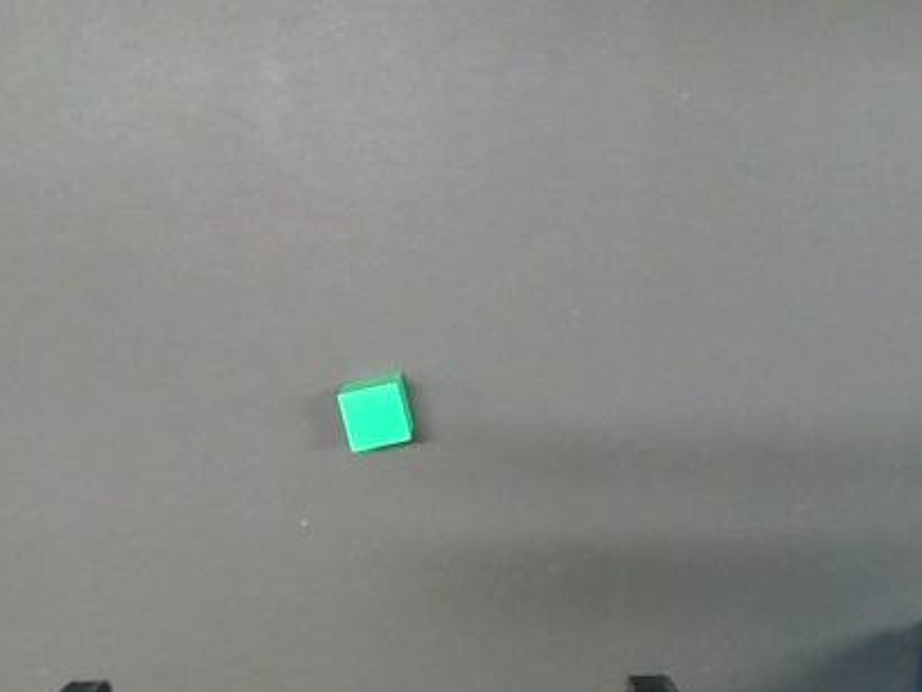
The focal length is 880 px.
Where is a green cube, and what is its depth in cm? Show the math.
Position in the image: (373, 402)
Edges: (369, 378), (382, 447)
Apparent span = √((382 − 369)² + (447 − 378)²) = 70 px
Physical span ≈ 4.1 cm
Depth = focal length × physical span / apparent span = 880 × 4.1 / 70 = 51.5 cm
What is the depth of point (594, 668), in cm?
56.8
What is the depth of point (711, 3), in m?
0.482
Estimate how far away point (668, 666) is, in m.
0.565
